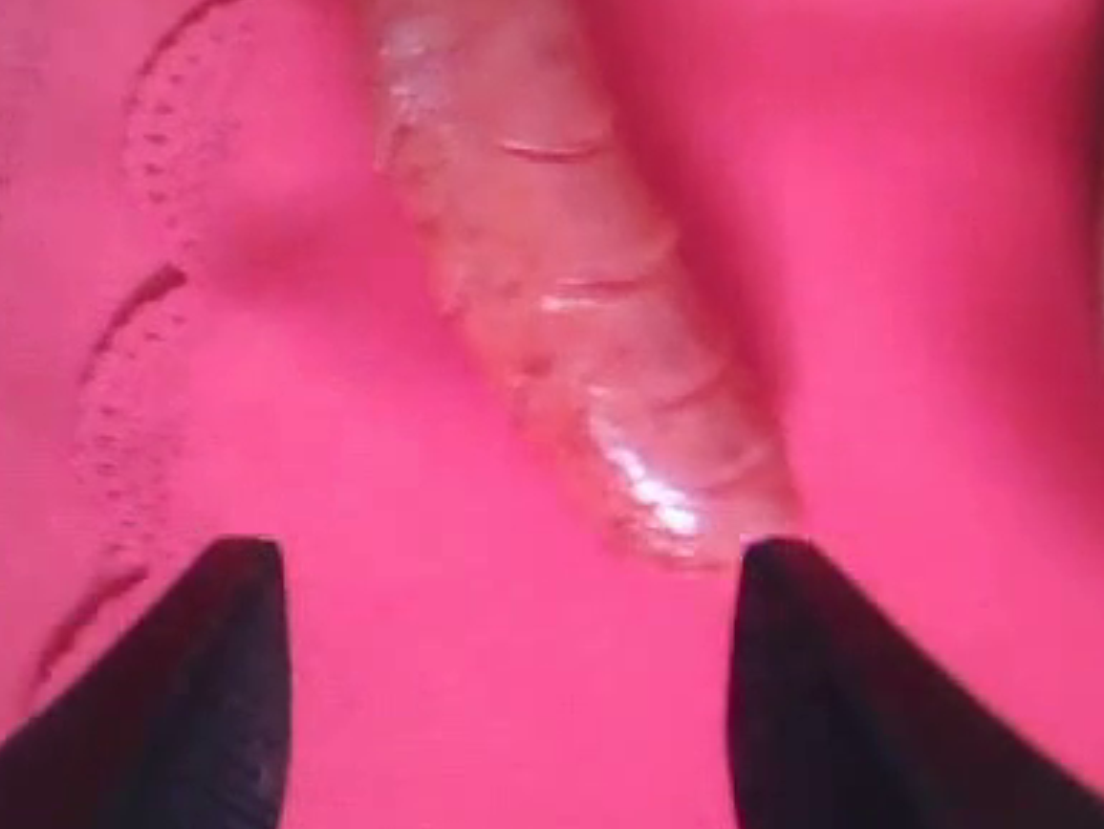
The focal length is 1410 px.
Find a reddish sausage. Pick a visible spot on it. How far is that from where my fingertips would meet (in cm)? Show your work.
Where the fingertips would meet: at (522, 645), depth ~ 12.0 cm
Reddish sausage: at (537, 308), depth ~ 16.1 cm
Ahead = object depth - fingertip depth = 16.1 - 12.0 = 4.1 cm
Right of the fingertips ~ 0.2 cm
Down from the fingertips ~ -2.7 cm
Total distance = sqrt(ahead**2 + right**2 + down**2) = sqrt(4.1**2 + 0.2**2 + (-2.7)**2) = 4.9 cm
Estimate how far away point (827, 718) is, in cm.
9.2
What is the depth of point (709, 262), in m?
0.189
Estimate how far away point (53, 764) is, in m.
0.081
